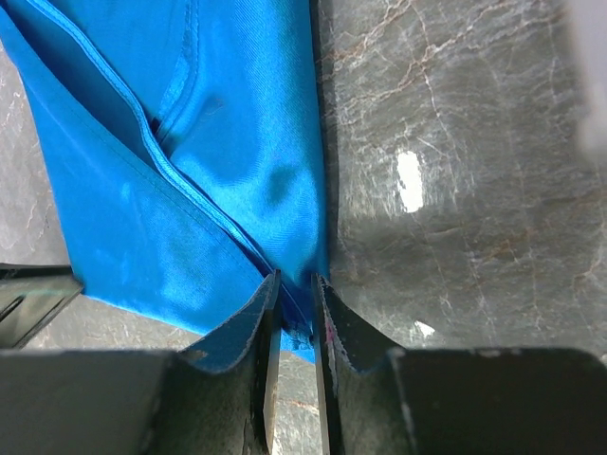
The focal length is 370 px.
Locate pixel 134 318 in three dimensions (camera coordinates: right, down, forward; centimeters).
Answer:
(-12.7, 6.8, 28.0)

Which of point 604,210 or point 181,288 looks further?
point 181,288

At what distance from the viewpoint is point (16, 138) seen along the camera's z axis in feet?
1.08

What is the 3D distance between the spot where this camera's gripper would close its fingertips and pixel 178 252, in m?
0.08

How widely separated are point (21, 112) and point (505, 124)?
362 mm

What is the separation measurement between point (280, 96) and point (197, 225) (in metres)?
0.08

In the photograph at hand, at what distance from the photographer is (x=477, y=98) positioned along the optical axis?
109 millimetres

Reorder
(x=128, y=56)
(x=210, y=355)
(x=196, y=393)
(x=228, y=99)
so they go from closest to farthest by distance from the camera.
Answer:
(x=196, y=393) → (x=210, y=355) → (x=228, y=99) → (x=128, y=56)

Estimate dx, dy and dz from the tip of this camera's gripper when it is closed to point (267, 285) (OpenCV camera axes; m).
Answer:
(-0.009, -0.001, -0.024)

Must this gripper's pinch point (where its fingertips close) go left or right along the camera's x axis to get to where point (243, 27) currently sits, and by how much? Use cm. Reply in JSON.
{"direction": "left", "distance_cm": 1.9}

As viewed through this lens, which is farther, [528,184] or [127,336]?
[127,336]

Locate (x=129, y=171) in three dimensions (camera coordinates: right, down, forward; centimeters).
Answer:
(-9.5, -3.2, 20.4)

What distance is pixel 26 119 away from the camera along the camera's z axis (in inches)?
12.05

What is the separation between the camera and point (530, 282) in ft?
0.37

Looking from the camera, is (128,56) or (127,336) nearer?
(128,56)

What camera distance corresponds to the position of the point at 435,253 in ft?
0.42

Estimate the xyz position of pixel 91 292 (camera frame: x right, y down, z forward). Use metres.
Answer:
(-0.154, 0.047, 0.270)

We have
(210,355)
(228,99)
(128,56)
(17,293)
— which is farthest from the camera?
(17,293)

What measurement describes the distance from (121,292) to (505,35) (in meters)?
0.24

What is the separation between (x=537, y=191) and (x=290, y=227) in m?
0.09

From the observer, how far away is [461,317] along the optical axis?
129mm

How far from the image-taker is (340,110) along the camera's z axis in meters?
0.14

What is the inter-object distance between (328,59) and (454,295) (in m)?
0.10

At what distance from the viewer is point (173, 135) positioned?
182mm

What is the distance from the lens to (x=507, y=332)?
0.12 meters

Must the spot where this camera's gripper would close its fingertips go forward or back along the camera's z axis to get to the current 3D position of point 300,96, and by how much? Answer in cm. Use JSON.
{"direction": "back", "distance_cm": 1.8}

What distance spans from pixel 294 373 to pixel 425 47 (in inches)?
6.08
